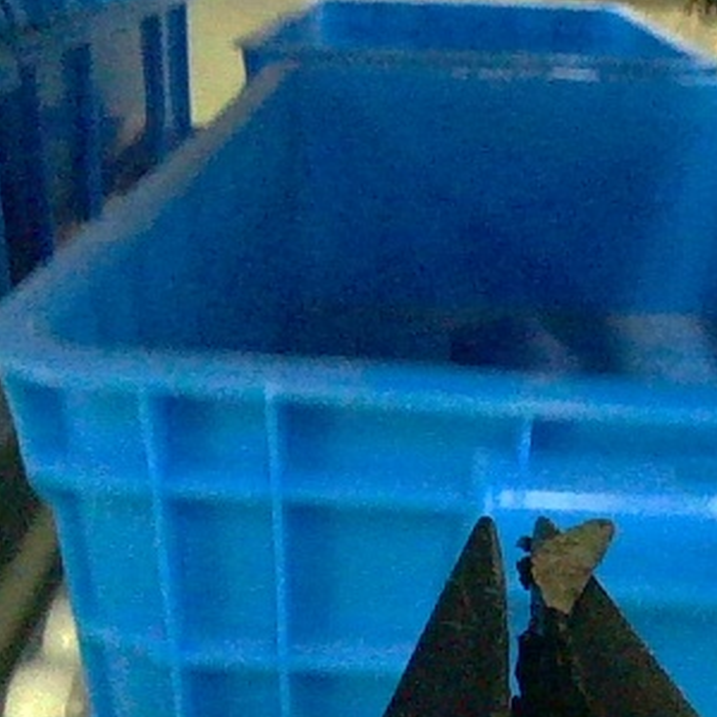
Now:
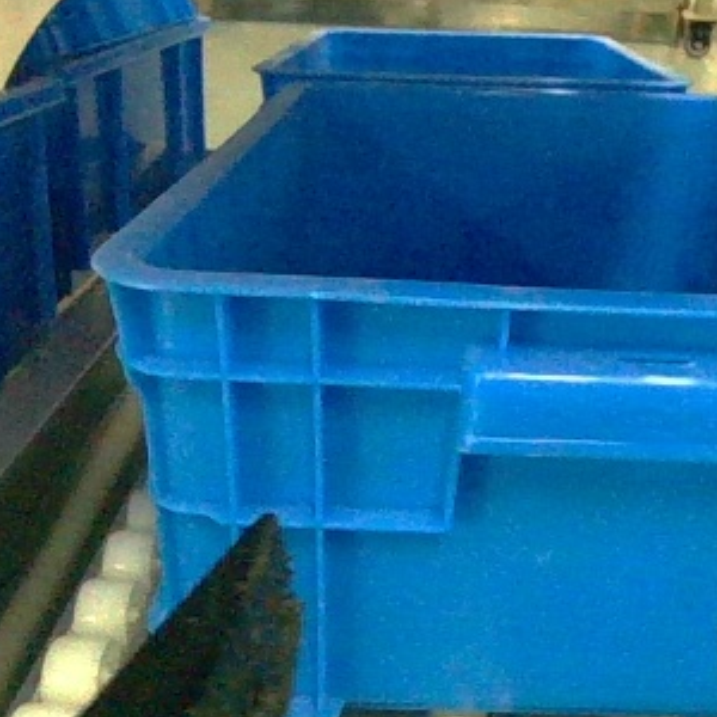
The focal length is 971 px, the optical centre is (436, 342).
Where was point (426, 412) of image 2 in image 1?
[424, 528]
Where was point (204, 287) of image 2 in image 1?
[123, 381]
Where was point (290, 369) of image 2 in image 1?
[243, 478]
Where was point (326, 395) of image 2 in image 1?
[289, 511]
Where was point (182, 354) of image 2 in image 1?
[102, 457]
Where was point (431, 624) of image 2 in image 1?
out of view
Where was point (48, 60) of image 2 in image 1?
[4, 34]
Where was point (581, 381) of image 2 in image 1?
[628, 507]
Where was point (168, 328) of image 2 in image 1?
[80, 428]
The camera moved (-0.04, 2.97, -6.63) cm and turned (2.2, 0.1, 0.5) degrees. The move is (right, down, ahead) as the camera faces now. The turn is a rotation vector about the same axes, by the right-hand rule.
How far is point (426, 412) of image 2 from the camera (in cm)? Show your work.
Match in image 1: (424, 528)
Lens distortion: small
Without the rotation = (424, 528) rotated by (-2.2, -0.1, -0.5) degrees = (424, 567)
Shift in y = 567 - 412 = 155 px
Pixels from centre = 567 - 342 = 225 px
Depth = (focal length * move down - pixels from centre * move ahead) / shift = (971 * 2.97 - 225 * (-6.63)) / 155 = (2883.87 - (-1491.75)) / 155 = 4375.62 / 155 = 28.2 cm
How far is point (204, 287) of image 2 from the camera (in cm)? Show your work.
Match in image 1: (123, 381)
Lens distortion: small
Without the rotation = (123, 381) rotated by (-2.2, -0.1, -0.5) degrees = (121, 421)
Shift in y = 421 - 287 = 134 px
Pixels from centre = 421 - 342 = 79 px
Depth = (focal length * move down - pixels from centre * move ahead) / shift = (971 * 2.97 - 79 * (-6.63)) / 134 = (2883.87 - (-523.77)) / 134 = 3407.64 / 134 = 25.4 cm
